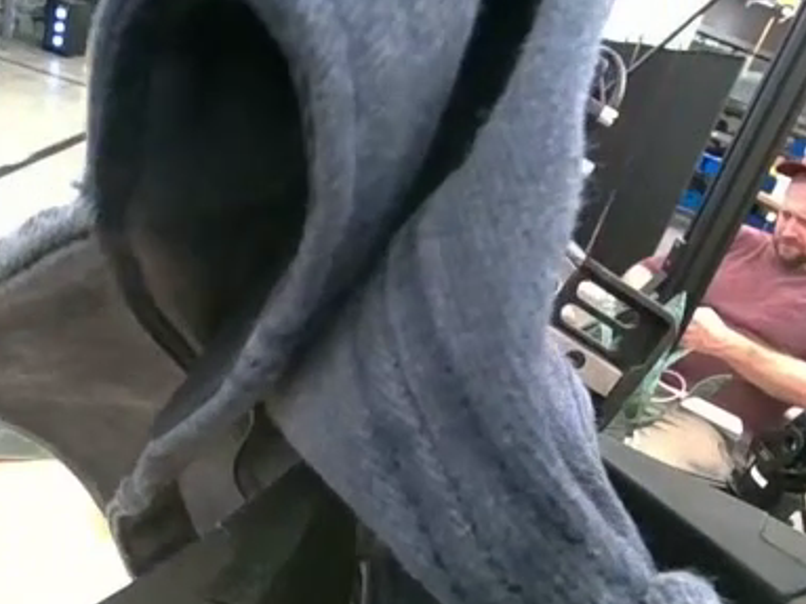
For the TCP to aim directly at the hat at (411, 270), the required in-plane correction is 0.01 m to the left and 0.04 m up.
The depth of the hat at (411, 270) is 0.06 m.
